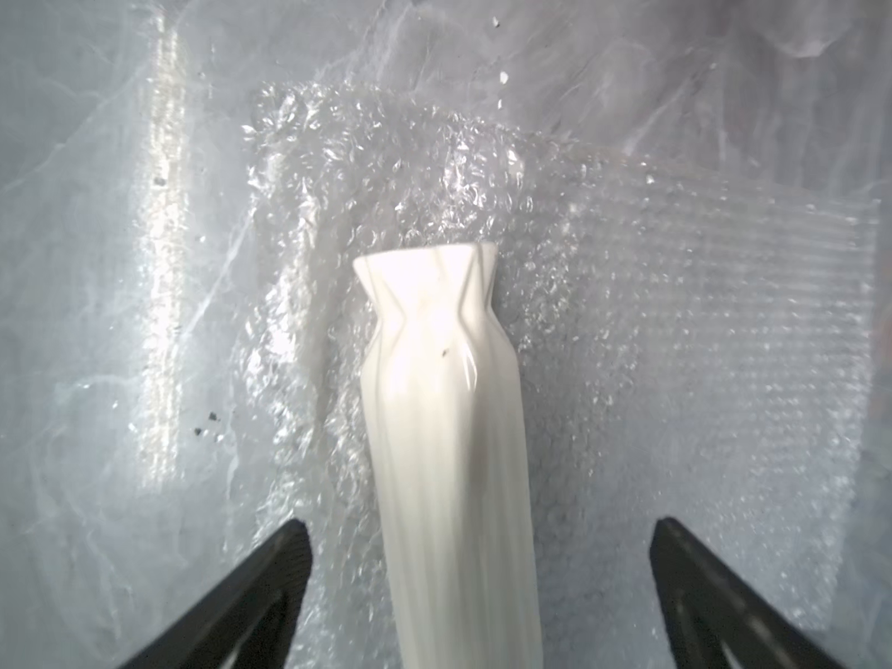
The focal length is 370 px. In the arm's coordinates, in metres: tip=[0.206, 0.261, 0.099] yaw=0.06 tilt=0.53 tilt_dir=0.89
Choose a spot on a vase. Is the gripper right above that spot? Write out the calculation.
Vase: pixel (452, 434)
Spot straight below the gripper: (434, 483)
Error right in the picture: about 0.005 m
Error up in the picture: about 0.016 m
Picture right, in the arm's axes = (cos(yaw), sin(yaw)) = (cos(0.06), sin(0.06)) = (0.998, 0.060)
Picture up, in the arm's axes = (-sin(yaw), cos(yaw)) = (-0.060, 0.998)
Move = error right * picture right + error up * picture up = 0.005 * (0.998, 0.060) + 0.016 * (-0.060, 0.998) = (0.004, 0.016) m
New position = tip + move = (0.206, 0.261) + (0.004, 0.016) = (0.210, 0.277) m
Length of the move = sqrt(0.004^2 + 0.016^2) = 0.016 m
Lined up (within 0.02 m)? 0.016 < 0.02, so yes
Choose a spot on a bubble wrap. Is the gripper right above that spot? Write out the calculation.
Bubble wrap: pixel (672, 348)
Spot straight below the gripper: (434, 483)
Error right in the picture: about 0.164 m
Error up in the picture: about 0.028 m
Picture right, in the arm's axes = (cos(yaw), sin(yaw)) = (cos(0.06), sin(0.06)) = (0.998, 0.060)
Picture up, in the arm's axes = (-sin(yaw), cos(yaw)) = (-0.060, 0.998)
Move = error right * picture right + error up * picture up = 0.164 * (0.998, 0.060) + 0.028 * (-0.060, 0.998) = (0.162, 0.038) m
New position = tip + move = (0.206, 0.261) + (0.162, 0.038) = (0.368, 0.299) m
Length of the move = sqrt(0.162^2 + 0.038^2) = 0.166 m
Lined up (within 0.02 m)? 0.166 >= 0.02, so no
